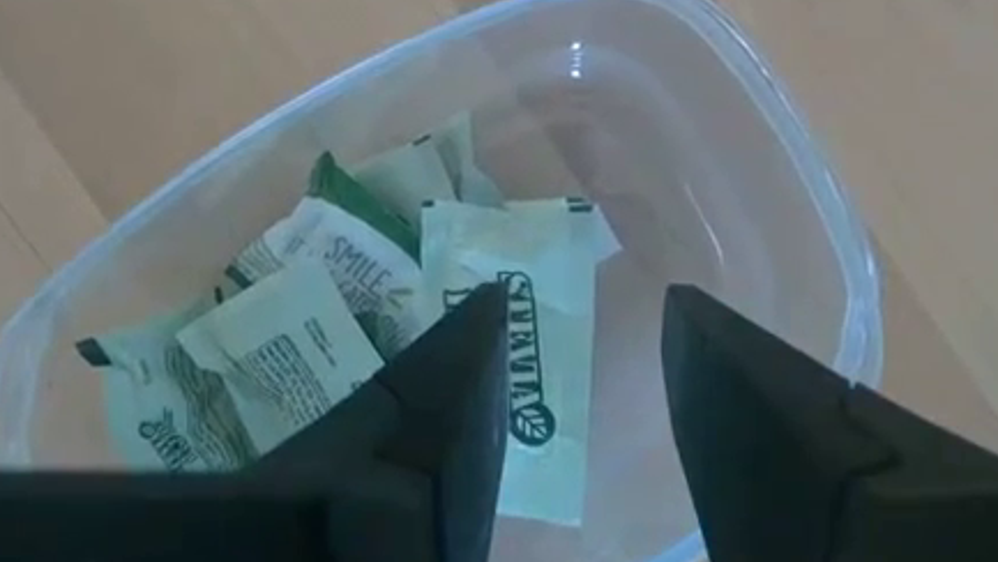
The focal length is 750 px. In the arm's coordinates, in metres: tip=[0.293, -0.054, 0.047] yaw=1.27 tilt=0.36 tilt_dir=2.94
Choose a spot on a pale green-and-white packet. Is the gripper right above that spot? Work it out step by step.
Pale green-and-white packet: at (538, 242)
Going straight down, the gripper lands at: (576, 293)
Offset right in the image ~ -0.008 m
Offset up in the image ~ 0.009 m
Image right, in the arm's axes = (cos(yaw), sin(yaw)) = (cos(1.27), sin(1.27)) = (0.296, 0.955)
Image up, in the arm's axes = (-sin(yaw), cos(yaw)) = (-0.955, 0.296)
Move = offset right * image right + offset up * image up = -0.008 * (0.296, 0.955) + 0.009 * (-0.955, 0.296) = (-0.011, -0.005) m
Goal = tip + move = (0.293, -0.054) + (-0.011, -0.005) = (0.282, -0.059) m
Distance to move = sqrt((-0.011)**2 + (-0.005)**2) = 0.012 m
Lined up (within 0.02 m)? 0.012 < 0.02, so yes
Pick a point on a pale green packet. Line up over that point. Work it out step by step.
Pale green packet: at (342, 229)
Going straight down, the gripper lands at: (576, 293)
Offset right in the image ~ -0.046 m
Offset up in the image ~ 0.011 m
Image right, in the arm's axes = (cos(yaw), sin(yaw)) = (cos(1.27), sin(1.27)) = (0.296, 0.955)
Image up, in the arm's axes = (-sin(yaw), cos(yaw)) = (-0.955, 0.296)
Move = offset right * image right + offset up * image up = -0.046 * (0.296, 0.955) + 0.011 * (-0.955, 0.296) = (-0.024, -0.041) m
Goal = tip + move = (0.293, -0.054) + (-0.024, -0.041) = (0.269, -0.095) m
Distance to move = sqrt((-0.024)**2 + (-0.041)**2) = 0.048 m
Already lined up (within 0.02 m)? 0.048 >= 0.02, so no
